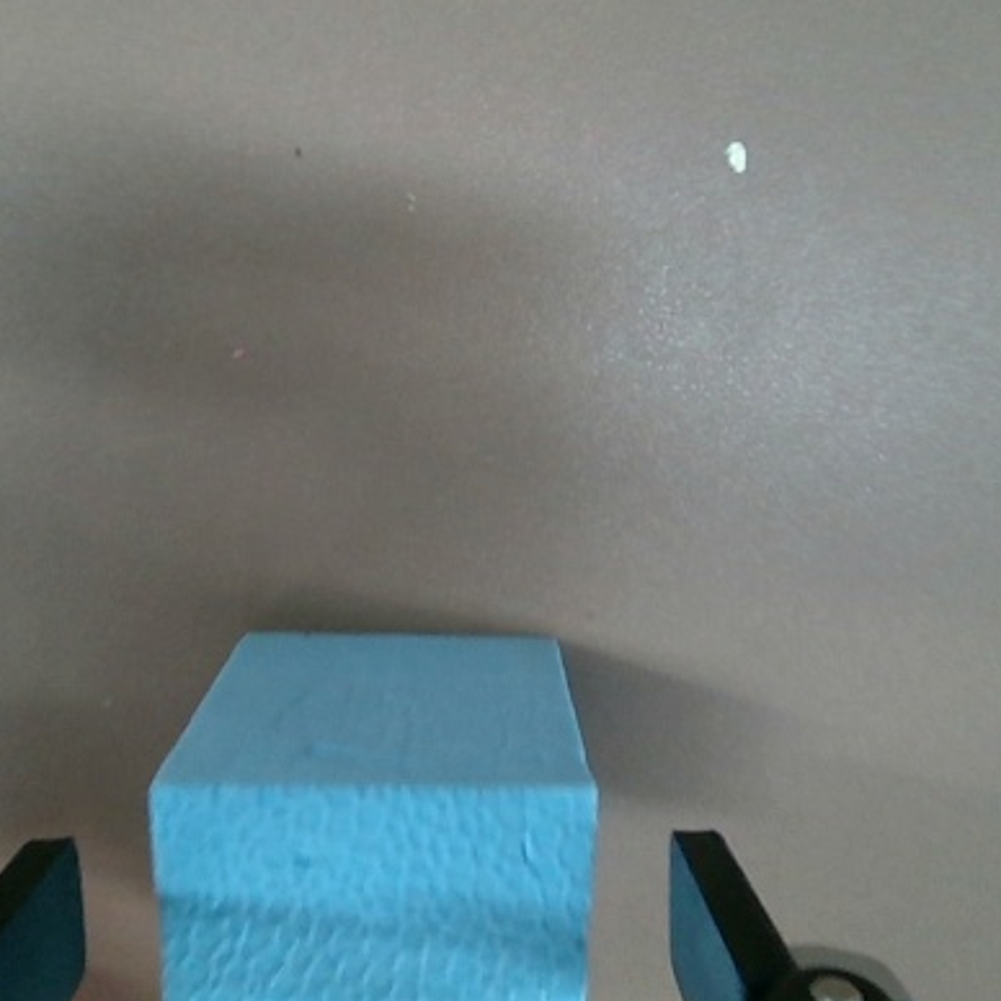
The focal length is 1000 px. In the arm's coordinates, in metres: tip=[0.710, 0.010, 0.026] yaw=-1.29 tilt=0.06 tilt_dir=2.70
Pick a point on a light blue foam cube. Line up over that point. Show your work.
Light blue foam cube: pixel (375, 801)
Going straight down, the gripper lands at: (376, 852)
Offset right in the image ≈ 0.003 m
Offset up in the image ≈ 0.025 m
Image right, in the arm's axes = (cos(yaw), sin(yaw)) = (cos(-1.29), sin(-1.29)) = (0.277, -0.961)
Image up, in the arm's axes = (-sin(yaw), cos(yaw)) = (0.961, 0.277)
Move = offset right · image right + offset up · image up = 0.003 · (0.277, -0.961) + 0.025 · (0.961, 0.277) = (0.025, 0.004) m
Target = tip + move = (0.710, 0.010) + (0.025, 0.004) = (0.735, 0.014) m
Length of the move = √(0.025² + 0.004²) = 0.025 m
Already lined up (within 0.02 m)? 0.025 ≥ 0.02, so no
